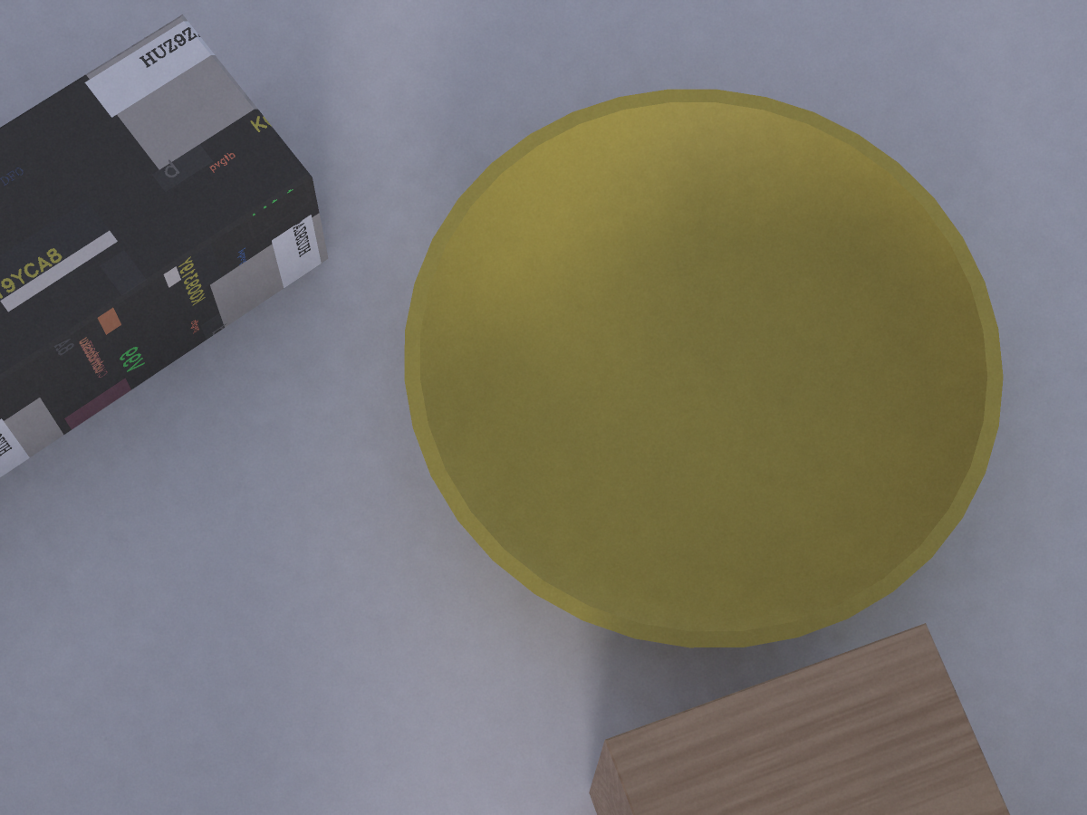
The distance from the camera to point column 146, row 262 comes out to 35.8 cm.
The distance from the camera to the bowl located at column 703, row 368 comes out to 39.1 cm.
The distance from the camera to point column 200, row 135 comes out to 36.8 cm.
The distance from the camera to point column 197, row 211 comes out to 36.2 cm.
The distance from the camera to point column 632, row 144 comes out to 39.2 cm.
The distance from the camera to point column 177, row 667 comes out to 37.2 cm.
